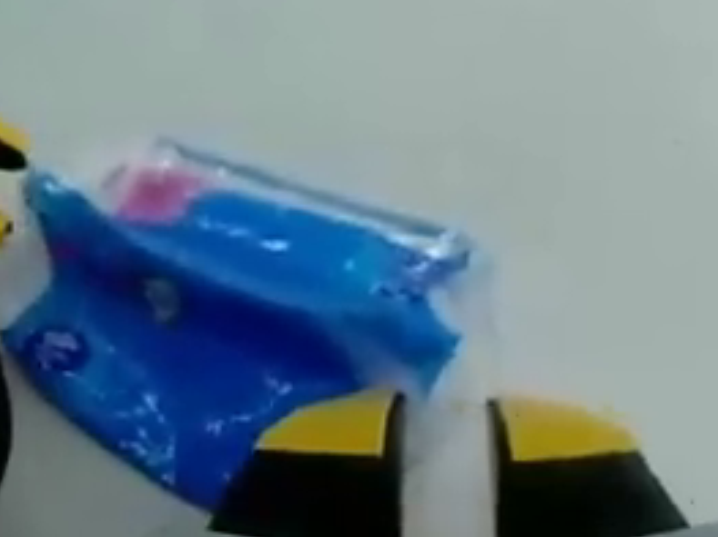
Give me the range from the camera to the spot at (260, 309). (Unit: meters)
0.148 meters, roughly.

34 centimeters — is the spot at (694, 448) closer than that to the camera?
Yes

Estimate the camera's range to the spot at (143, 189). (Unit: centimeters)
Close to 19.4 centimeters.

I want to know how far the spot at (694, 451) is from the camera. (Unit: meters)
Its depth is about 0.144 meters.

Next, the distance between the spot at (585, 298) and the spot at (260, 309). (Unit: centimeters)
approx 9.9 centimeters

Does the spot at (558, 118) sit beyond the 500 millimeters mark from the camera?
No

